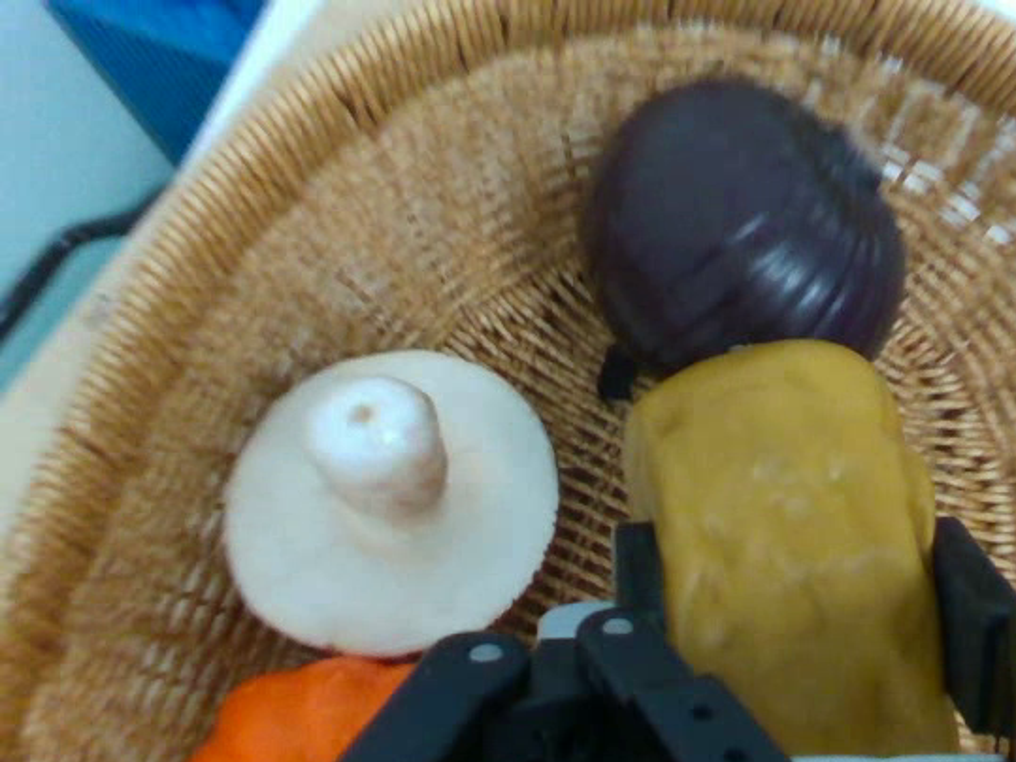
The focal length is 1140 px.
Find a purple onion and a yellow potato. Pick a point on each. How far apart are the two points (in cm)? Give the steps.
Purple onion: at (745, 215), depth ≈ 24.1 cm
Yellow potato: at (792, 547), depth ≈ 17.9 cm
Gap across the image ≈ 6.5 cm
Depth gap = 24.1 - 17.9 = 6.2 cm
Distance = √(gap across the image² + depth gap²) = √(6.5² + 6.2²) = 9.0 cm
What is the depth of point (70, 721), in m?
0.263
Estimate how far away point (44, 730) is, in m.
0.256
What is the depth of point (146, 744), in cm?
28.5
